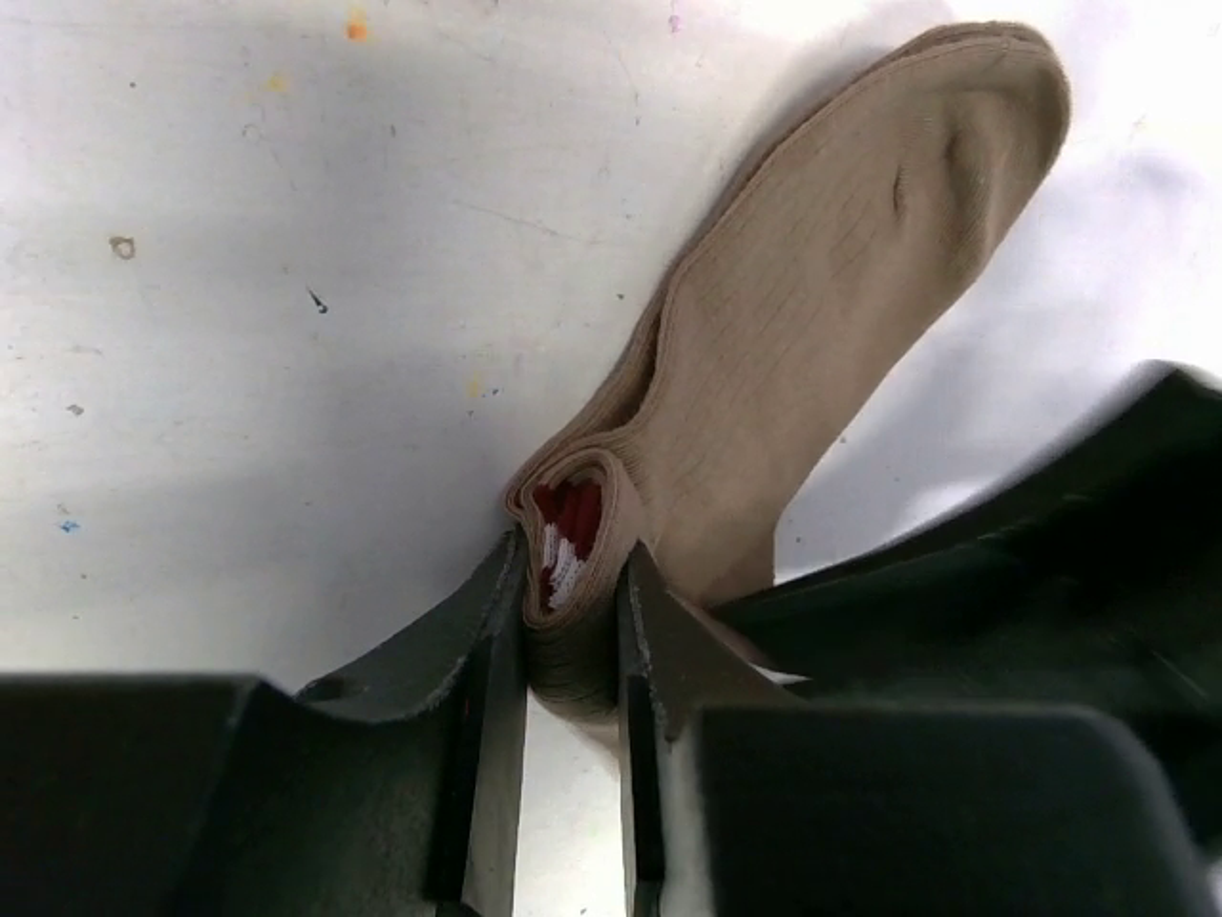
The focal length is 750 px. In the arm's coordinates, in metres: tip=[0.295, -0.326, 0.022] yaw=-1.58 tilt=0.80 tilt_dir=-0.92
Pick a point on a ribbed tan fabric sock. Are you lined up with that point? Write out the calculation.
Ribbed tan fabric sock: pixel (875, 211)
Going straight down, the gripper lands at: (541, 526)
Offset right in the picture ≈ 0.091 m
Offset up in the picture ≈ 0.059 m
Picture right, in the arm's axes = (cos(yaw), sin(yaw)) = (cos(-1.58), sin(-1.58)) = (-0.009, -1.000)
Picture up, in the arm's axes = (-sin(yaw), cos(yaw)) = (1.000, -0.009)
Move = offset right · picture right + offset up · picture up = 0.091 · (-0.009, -1.000) + 0.059 · (1.000, -0.009) = (0.058, -0.092) m
Goal = tip + move = (0.295, -0.326) + (0.058, -0.092) = (0.353, -0.418) m
Length of the move = √(0.058² + (-0.092)²) = 0.109 m
Lined up (within 0.02 m)? 0.109 ≥ 0.02, so no
